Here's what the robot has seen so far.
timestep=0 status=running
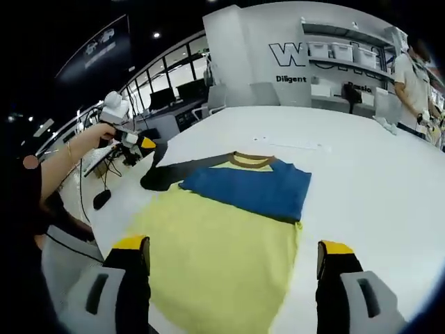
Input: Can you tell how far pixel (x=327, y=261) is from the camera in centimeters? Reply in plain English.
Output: About 6.2 centimetres from the camera.
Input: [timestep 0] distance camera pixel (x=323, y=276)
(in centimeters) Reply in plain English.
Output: I'd estimate 5.4 centimetres.
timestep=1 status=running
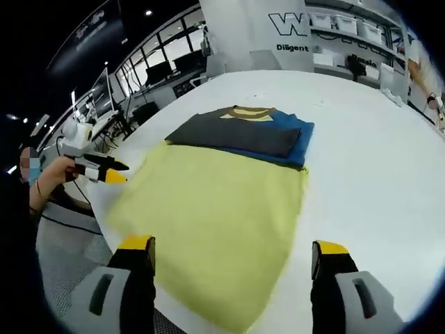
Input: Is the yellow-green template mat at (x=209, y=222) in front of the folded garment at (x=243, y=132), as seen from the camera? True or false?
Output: true
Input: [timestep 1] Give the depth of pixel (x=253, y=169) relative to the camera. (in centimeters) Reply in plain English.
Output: Looks like 23.2 centimetres.
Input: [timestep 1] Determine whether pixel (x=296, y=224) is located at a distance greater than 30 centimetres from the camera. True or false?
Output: false
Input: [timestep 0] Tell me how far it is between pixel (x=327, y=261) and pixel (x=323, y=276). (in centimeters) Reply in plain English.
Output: I get 1.2 centimetres.
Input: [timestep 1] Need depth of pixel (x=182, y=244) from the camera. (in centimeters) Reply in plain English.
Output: Pixel (x=182, y=244) sits about 17.1 centimetres away.
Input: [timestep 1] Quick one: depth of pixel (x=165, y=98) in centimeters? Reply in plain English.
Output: Somewhere near 193.8 centimetres.
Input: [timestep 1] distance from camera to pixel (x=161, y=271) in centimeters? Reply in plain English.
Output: The depth is 14.7 centimetres.
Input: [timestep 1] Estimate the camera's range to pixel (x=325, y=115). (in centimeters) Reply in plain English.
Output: I'd say 30.1 centimetres.
